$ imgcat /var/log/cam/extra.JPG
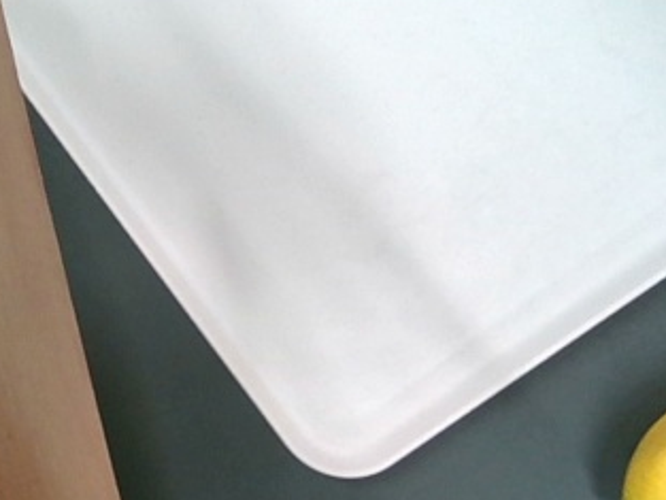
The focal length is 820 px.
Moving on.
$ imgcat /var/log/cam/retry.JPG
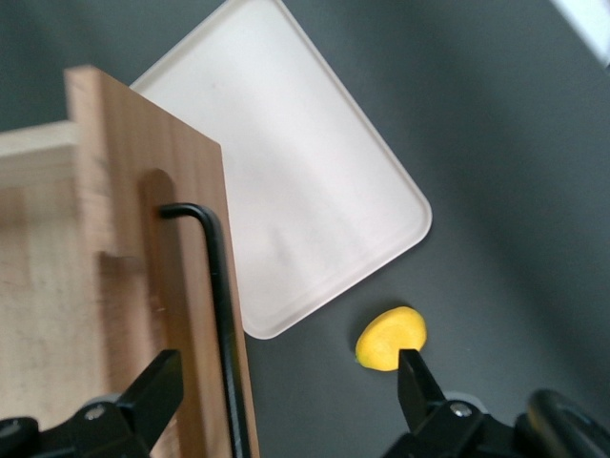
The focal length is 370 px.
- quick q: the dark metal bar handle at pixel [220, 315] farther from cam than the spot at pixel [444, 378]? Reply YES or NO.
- NO
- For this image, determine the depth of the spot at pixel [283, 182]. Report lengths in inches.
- 18.1 inches
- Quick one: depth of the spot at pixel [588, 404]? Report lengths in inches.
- 15.4 inches
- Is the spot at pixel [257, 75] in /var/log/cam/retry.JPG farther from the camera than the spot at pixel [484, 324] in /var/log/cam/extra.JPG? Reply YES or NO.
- YES
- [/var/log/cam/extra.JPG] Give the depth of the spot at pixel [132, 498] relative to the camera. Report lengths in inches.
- 16.1 inches
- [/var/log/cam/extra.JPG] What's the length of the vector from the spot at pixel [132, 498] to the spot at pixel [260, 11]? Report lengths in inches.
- 9.7 inches
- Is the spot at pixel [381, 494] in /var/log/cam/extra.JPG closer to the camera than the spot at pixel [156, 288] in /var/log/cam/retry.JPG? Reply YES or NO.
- NO
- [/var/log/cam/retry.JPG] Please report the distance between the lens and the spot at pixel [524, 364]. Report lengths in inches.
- 15.9 inches
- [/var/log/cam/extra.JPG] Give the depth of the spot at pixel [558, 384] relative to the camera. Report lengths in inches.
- 14.0 inches
